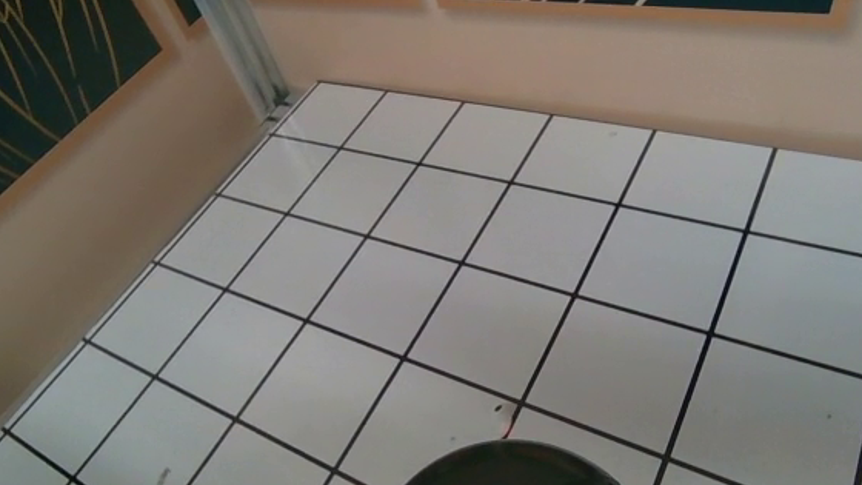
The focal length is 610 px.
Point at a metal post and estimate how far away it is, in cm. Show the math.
Position in the image: (233, 17)
Endpoints: (209, 27), (250, 5)
Span in the image = √((250 − 209)² + (27 − 5)²) = 47 px
Actual span ≈ 5.3 cm
Distance = focal length × actual span / span in the image = 610 × 5.3 / 47 = 68.8 cm
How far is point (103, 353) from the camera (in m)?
0.557
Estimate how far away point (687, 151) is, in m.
0.529
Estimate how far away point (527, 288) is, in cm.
48.5
